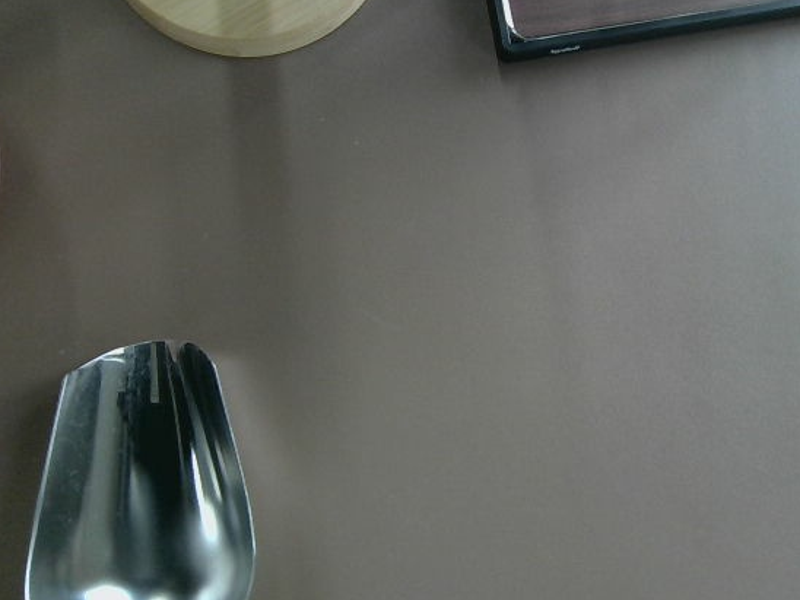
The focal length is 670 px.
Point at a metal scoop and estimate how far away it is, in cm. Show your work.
Location: (142, 520)
Endpoints: (43, 478), (243, 478)
Size in the image = 243 - 43 = 200 px
True size ≈ 8.6 cm
Depth = focal length · true size / size in the image = 670 · 8.6 / 200 = 28.8 cm
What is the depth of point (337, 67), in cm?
34.8
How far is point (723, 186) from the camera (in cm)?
35.7
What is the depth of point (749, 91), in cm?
36.2
